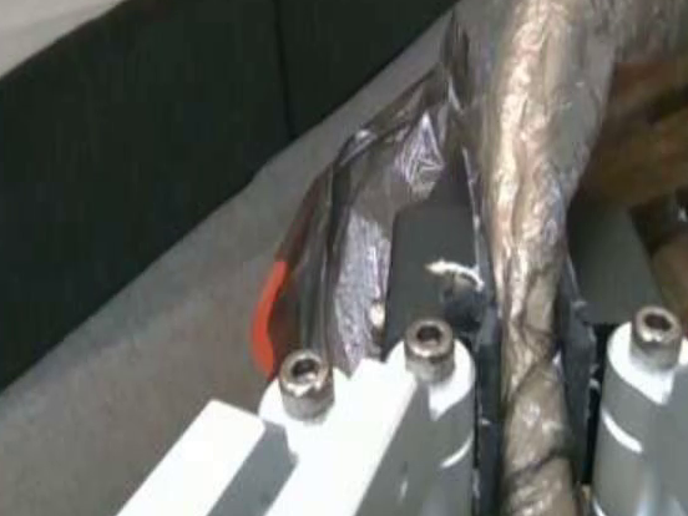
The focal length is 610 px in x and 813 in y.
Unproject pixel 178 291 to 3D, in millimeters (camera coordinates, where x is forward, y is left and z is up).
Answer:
(326, 84, -12)

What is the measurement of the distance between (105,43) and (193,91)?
0.046 m

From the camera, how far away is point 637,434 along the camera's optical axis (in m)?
0.090

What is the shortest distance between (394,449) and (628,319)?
43 millimetres

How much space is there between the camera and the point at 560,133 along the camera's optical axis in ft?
0.358

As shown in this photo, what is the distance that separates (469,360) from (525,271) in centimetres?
1.6

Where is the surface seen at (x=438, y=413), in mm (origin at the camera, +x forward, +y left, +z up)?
(91, -14, -17)

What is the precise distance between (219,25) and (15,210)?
0.314ft

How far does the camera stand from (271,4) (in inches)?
10.97

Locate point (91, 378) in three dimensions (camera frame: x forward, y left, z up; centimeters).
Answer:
(31.2, 12.1, -4.3)

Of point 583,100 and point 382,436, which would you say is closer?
point 382,436

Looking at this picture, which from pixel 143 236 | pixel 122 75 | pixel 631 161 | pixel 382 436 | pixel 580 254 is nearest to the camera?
pixel 382 436

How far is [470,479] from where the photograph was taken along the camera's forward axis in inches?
3.97

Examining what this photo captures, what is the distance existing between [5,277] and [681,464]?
252mm

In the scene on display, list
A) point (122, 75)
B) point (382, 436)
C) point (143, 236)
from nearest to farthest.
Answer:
point (382, 436)
point (122, 75)
point (143, 236)

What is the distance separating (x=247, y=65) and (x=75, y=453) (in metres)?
0.169

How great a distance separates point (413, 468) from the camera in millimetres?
87

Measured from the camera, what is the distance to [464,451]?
0.318ft

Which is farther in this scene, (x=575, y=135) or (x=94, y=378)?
(x=94, y=378)

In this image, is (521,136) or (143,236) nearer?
(521,136)

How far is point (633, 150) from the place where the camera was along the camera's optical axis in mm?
181

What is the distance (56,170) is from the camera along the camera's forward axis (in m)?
0.248

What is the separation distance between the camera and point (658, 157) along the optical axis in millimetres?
185
